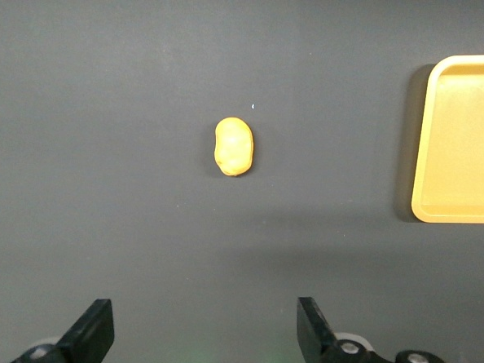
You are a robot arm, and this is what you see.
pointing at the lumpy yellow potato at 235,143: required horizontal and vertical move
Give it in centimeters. Right: 2.4 cm, then up: 12.0 cm
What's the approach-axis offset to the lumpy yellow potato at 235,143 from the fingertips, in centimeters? 34.3 cm
